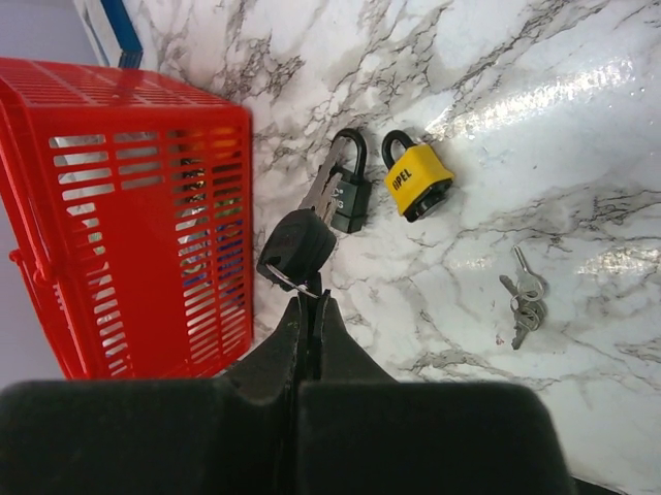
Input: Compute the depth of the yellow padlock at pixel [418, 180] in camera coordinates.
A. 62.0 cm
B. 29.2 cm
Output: B
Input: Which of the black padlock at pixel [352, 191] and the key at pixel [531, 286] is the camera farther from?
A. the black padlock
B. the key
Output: A
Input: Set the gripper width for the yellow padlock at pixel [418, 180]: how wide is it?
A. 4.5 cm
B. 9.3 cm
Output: A
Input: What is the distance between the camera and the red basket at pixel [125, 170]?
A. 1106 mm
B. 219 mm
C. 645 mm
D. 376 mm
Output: D
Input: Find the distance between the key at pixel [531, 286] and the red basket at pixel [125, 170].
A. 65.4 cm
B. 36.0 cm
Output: B
